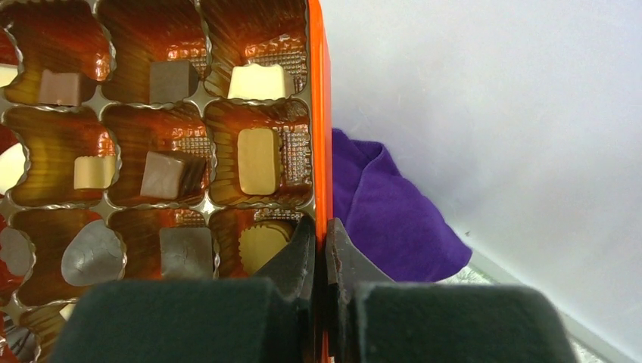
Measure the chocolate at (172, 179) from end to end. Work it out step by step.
Actual span ≈ 2.4 cm
Edges: (169, 199), (177, 150)
Span in the image = sqrt((177 - 169)^2 + (199 - 150)^2) = 50 px
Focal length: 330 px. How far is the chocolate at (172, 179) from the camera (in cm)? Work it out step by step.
Distance = focal length * actual span / span in the image = 330 * 2.4 / 50 = 15.8 cm
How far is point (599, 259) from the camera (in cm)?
34.7
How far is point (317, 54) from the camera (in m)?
0.113
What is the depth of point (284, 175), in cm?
16.4
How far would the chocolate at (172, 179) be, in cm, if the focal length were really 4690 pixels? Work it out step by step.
Distance = focal length * actual span / span in the image = 4690 * 2.4 / 50 = 225.1 cm
